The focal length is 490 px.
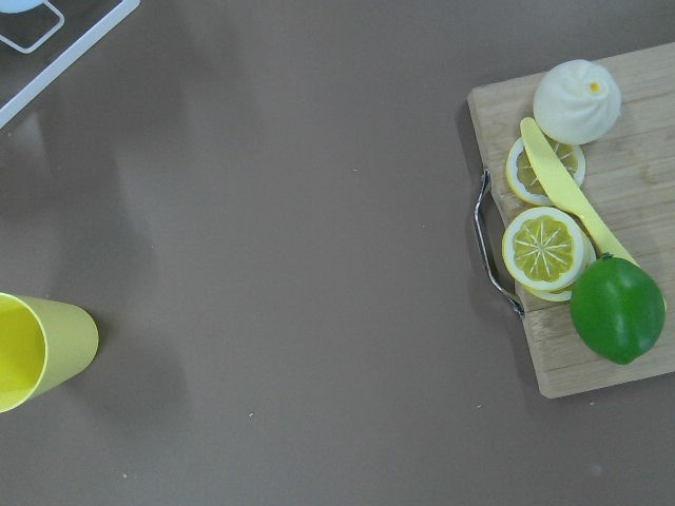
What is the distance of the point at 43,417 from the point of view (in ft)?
1.270

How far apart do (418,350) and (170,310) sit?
0.197 m

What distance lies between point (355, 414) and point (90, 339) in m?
0.211

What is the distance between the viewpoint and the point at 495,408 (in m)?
0.372

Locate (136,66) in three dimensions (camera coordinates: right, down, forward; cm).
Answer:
(-16.7, -15.7, 40.6)

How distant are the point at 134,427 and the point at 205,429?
56 millimetres

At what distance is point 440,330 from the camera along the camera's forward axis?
14.89 inches

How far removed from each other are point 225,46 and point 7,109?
18.5 cm

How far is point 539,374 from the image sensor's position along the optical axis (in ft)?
1.181

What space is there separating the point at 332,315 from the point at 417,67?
21.0cm

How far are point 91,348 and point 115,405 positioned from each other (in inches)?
1.95

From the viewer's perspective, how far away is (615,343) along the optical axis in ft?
1.037

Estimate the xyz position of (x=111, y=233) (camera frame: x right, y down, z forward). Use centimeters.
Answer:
(-18.3, -1.8, 39.6)

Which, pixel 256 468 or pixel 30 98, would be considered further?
pixel 30 98

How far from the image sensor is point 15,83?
1.340ft

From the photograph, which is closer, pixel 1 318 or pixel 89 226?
pixel 1 318

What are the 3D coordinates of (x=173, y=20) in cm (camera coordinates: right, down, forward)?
(-13.7, -19.6, 40.7)

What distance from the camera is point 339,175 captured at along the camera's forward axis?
391 mm

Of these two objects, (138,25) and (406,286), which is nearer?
(406,286)

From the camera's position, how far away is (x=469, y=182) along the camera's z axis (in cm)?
38.6

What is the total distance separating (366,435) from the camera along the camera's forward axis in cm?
37.5
